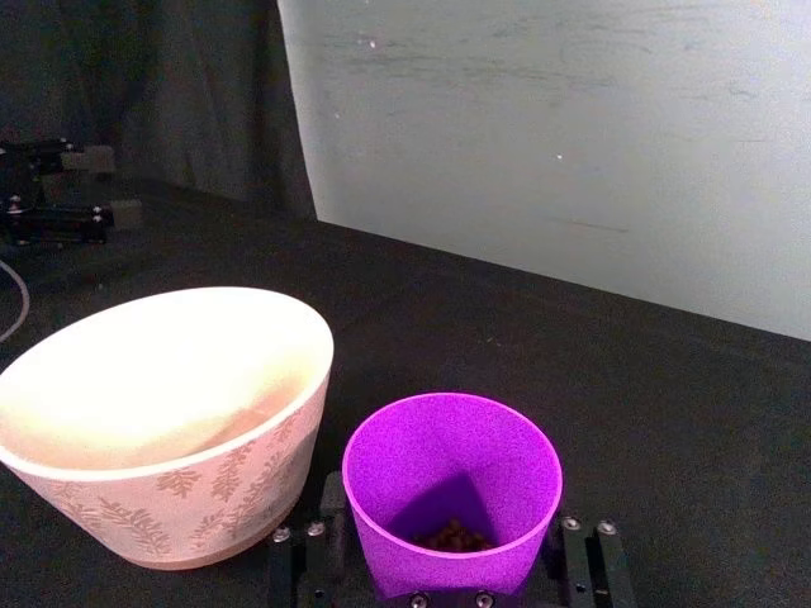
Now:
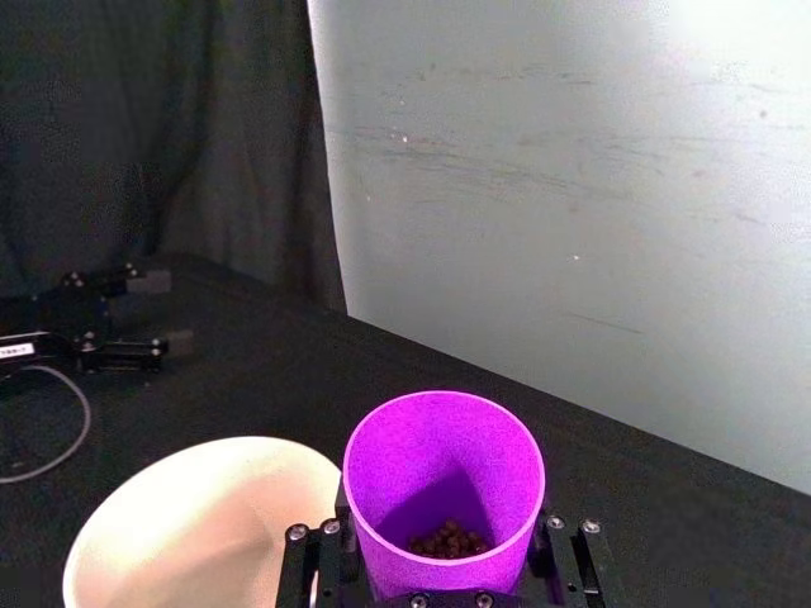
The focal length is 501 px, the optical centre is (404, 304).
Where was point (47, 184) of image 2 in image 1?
out of view
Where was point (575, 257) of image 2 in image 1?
[558, 157]
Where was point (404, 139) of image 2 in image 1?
[372, 45]
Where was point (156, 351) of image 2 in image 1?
[98, 218]
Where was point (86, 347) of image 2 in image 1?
[13, 209]
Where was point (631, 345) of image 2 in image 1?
[618, 245]
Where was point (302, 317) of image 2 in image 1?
[269, 223]
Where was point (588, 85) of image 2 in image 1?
out of view
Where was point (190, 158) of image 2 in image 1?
[139, 72]
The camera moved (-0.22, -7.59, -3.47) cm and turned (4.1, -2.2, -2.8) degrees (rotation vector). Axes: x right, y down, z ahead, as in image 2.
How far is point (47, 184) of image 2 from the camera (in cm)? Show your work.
Match in image 1: out of view, so can't triangulate
Depth ≈ 73.0 cm
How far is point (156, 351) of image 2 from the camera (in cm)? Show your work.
Match in image 1: (98, 218)
Lens distortion: small
With the camera's turn undone = (98, 218) rotated by (-4.1, 2.2, 2.8) degrees = (130, 242)
Parallax in y = 242 - 351 = -109 px
Pixels from centre = 242 - 304 = -62 px
Depth = (focal length × move down - pixels from centre × move ahead) / parallax = (501 × (-7.59) - (-62) × (-3.47)) / (-109) = (-3802.59 - 215.14) / (-109) = -4017.73 / (-109) = 36.9 cm
